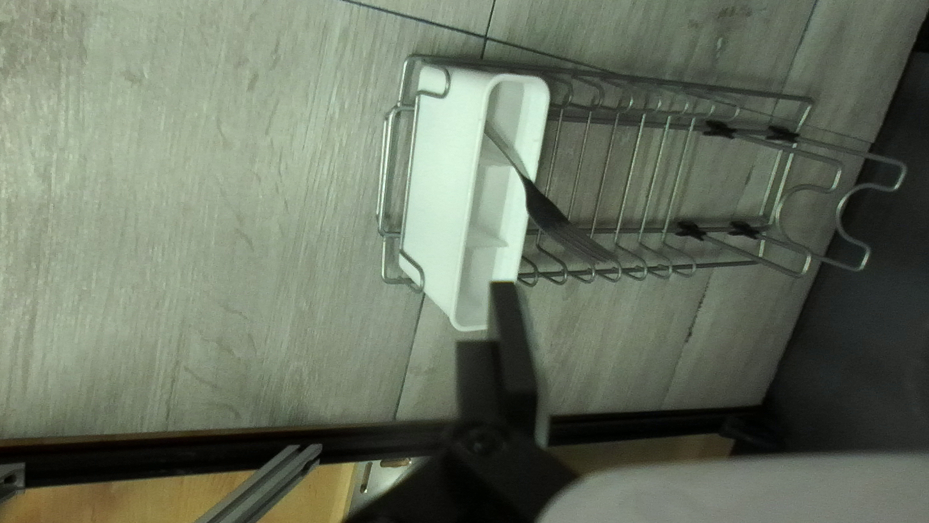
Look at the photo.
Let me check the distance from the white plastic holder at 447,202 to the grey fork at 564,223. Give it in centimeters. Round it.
7 centimeters
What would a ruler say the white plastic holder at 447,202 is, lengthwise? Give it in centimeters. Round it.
15 centimeters
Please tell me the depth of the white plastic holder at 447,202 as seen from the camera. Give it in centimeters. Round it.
42 centimeters
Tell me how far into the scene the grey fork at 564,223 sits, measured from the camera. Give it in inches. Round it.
16 inches
